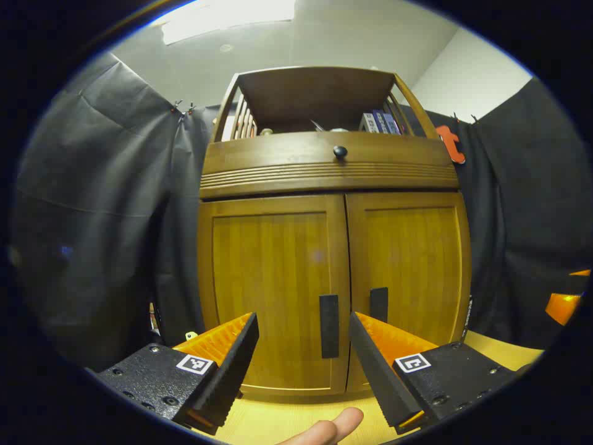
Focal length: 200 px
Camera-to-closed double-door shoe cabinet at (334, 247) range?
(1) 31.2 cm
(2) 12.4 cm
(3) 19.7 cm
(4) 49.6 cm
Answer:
1
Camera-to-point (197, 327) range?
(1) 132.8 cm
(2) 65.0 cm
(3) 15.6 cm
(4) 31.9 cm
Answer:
2
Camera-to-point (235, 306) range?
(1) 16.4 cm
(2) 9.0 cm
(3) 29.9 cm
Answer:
3
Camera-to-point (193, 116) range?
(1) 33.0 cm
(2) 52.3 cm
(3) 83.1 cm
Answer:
3
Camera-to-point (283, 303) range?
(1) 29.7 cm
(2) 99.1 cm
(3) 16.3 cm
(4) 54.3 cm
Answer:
1
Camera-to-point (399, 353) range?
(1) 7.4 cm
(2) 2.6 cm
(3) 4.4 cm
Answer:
1
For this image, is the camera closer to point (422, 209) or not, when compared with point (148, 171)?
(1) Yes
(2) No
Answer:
1
